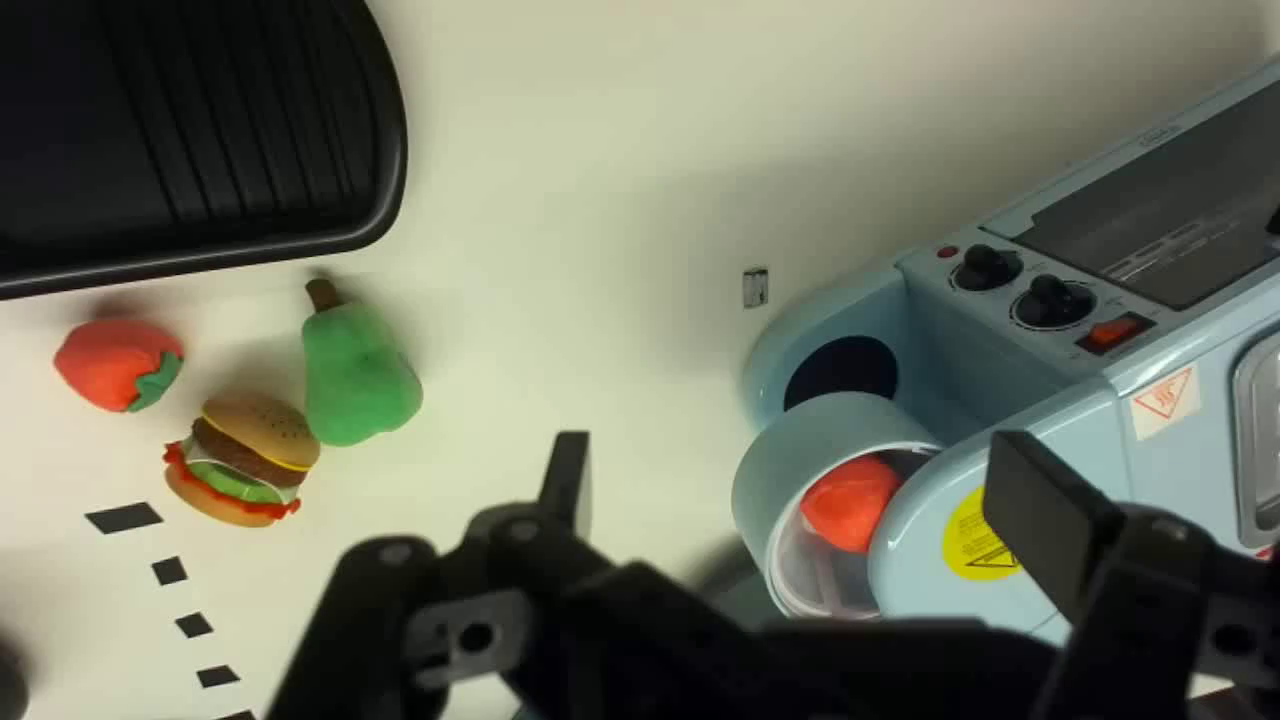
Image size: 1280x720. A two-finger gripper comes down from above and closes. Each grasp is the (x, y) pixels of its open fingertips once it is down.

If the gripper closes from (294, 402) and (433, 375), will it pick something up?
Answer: Yes

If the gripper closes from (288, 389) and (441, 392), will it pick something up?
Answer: Yes

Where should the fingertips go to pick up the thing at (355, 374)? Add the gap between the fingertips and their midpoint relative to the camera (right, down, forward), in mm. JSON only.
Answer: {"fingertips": [[291, 386], [426, 364]], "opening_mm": 76, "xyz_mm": [-166, 8, 429]}

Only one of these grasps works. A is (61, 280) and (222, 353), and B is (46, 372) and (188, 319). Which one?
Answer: B

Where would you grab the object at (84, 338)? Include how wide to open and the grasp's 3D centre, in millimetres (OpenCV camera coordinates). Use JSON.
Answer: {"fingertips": [[46, 311], [201, 389]], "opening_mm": 82, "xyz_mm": [-287, -6, 408]}

